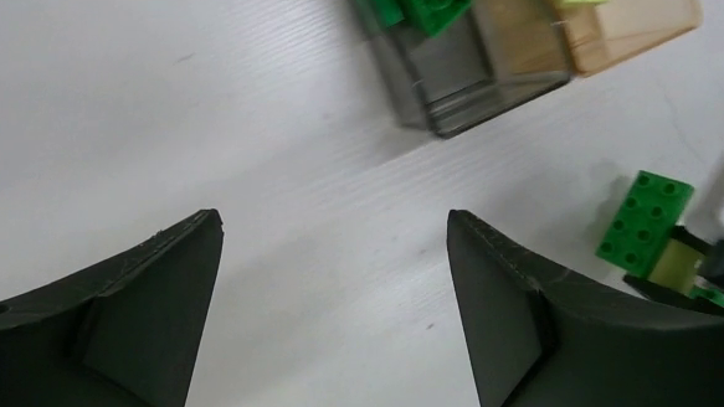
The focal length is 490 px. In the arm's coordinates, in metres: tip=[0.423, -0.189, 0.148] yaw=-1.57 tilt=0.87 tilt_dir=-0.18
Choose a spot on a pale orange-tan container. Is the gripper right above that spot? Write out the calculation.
Pale orange-tan container: pixel (638, 16)
Where the gripper would land: (292, 186)
Offset right in the image ≈ 0.229 m
Offset up in the image ≈ 0.107 m
Image right, in the arm's axes = (cos(yaw), sin(yaw)) = (cos(-1.57), sin(-1.57)) = (0.001, -1.000)
Image up, in the arm's axes = (-sin(yaw), cos(yaw)) = (1.000, 0.001)
Move = offset right × image right + offset up × image up = 0.229 × (0.001, -1.000) + 0.107 × (1.000, 0.001) = (0.107, -0.229) m
Target = tip + move = (0.423, -0.189) + (0.107, -0.229) = (0.530, -0.418) m
Distance to move = √(0.107² + (-0.229)²) = 0.253 m
Lined up (within 0.02 m)? 0.253 ≥ 0.02, so no
